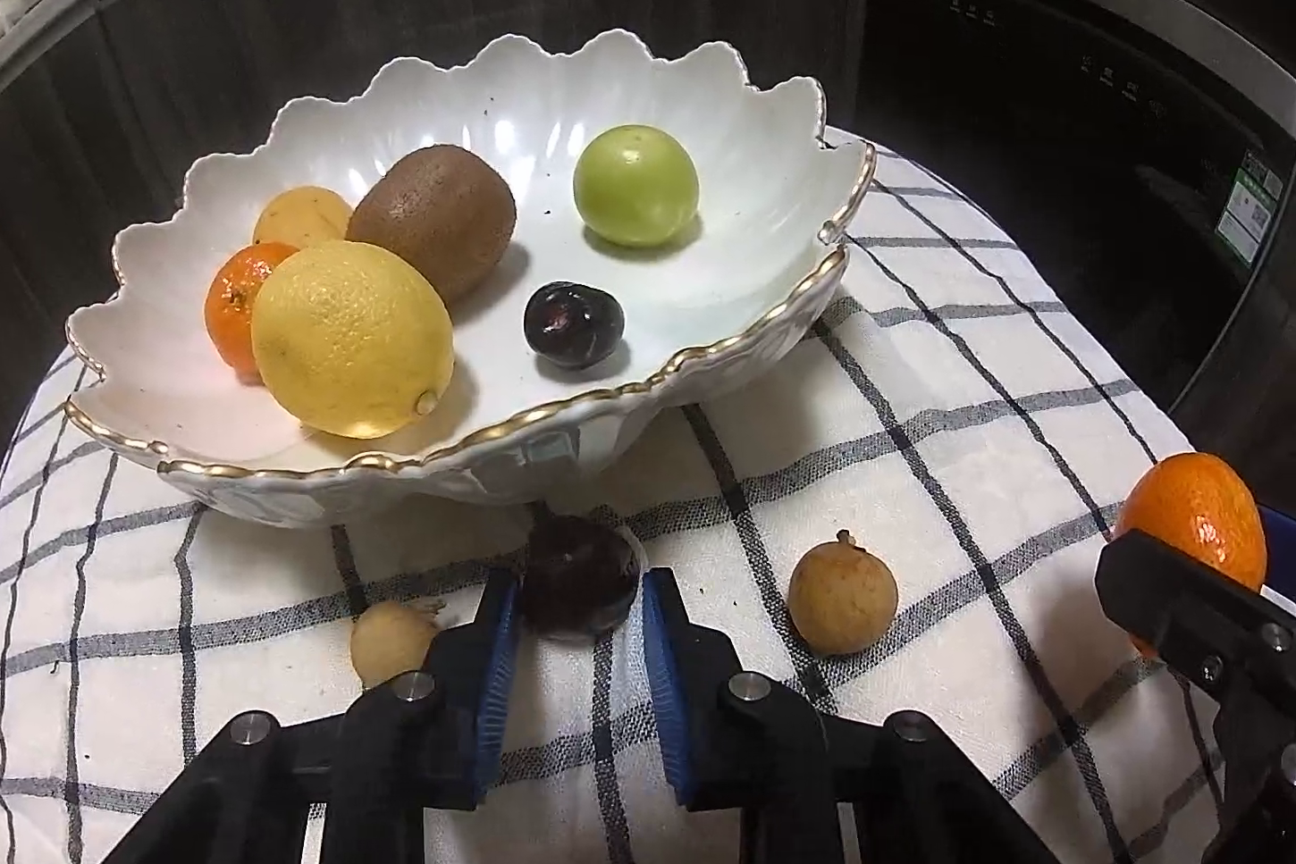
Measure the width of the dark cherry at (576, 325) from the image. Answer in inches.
approx. 1.1 in
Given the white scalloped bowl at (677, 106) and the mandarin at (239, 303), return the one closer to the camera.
the mandarin
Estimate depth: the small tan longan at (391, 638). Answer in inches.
approx. 4.4 in
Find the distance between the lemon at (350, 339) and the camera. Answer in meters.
approx. 0.124 m
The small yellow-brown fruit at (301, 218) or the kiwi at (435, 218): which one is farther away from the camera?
the small yellow-brown fruit
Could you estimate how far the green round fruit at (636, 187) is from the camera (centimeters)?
approx. 17.9 cm
